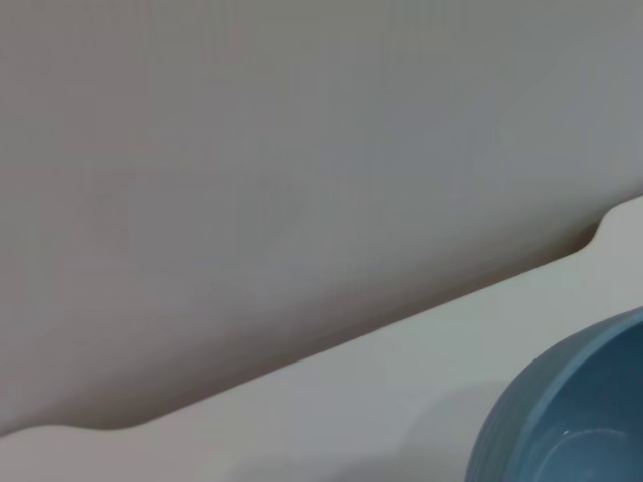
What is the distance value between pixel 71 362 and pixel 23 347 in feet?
0.095

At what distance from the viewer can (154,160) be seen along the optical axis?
266mm

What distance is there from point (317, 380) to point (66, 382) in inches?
5.49

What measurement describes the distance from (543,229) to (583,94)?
0.117m

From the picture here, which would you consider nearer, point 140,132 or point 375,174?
point 140,132

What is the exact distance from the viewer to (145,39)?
8.97 inches

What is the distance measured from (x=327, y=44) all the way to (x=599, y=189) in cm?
27.3

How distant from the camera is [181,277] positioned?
0.323 m

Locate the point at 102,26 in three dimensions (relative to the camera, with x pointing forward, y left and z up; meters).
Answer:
(0.219, 0.075, 0.077)

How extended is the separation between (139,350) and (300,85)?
17.9 cm

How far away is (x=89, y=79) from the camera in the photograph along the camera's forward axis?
0.230 meters

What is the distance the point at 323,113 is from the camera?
28.7 centimetres

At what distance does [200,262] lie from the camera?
0.321 meters

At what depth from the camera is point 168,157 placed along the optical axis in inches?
10.54

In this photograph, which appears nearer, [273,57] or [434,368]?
[273,57]

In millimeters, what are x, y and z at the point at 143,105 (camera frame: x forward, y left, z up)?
(246, 69, 55)

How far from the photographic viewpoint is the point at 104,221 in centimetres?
27.8

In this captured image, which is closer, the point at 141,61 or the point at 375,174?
the point at 141,61

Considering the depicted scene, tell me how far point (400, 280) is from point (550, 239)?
0.130 metres

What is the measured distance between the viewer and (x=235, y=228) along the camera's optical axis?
1.032 feet

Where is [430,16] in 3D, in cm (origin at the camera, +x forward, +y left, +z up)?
(27.4, -5.1, 10.1)
